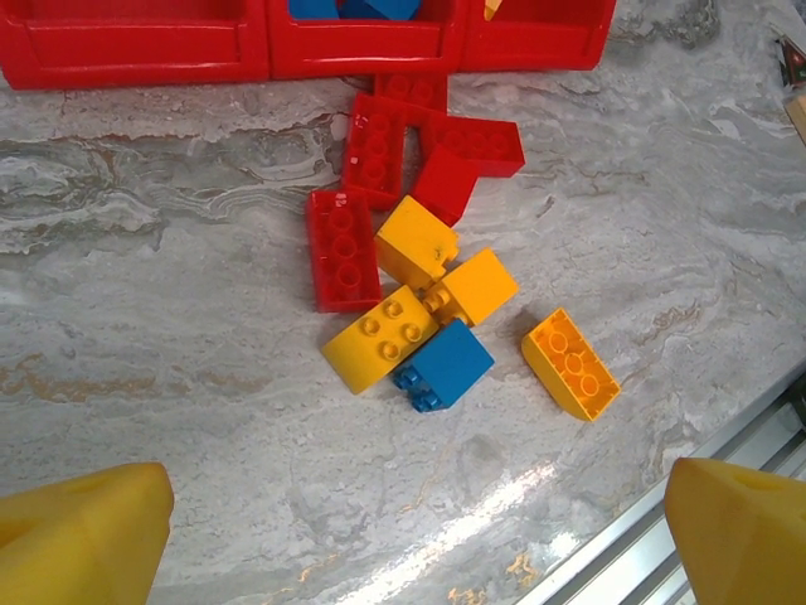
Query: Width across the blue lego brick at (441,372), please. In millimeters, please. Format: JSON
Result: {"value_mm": 33}
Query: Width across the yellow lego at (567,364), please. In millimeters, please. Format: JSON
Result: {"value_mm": 37}
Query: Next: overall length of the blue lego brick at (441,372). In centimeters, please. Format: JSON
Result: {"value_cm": 4.8}
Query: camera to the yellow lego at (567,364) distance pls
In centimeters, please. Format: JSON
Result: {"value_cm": 30.5}
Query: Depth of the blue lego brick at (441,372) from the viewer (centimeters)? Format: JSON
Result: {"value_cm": 25.5}
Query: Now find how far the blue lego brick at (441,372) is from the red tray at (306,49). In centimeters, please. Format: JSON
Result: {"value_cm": 19.0}
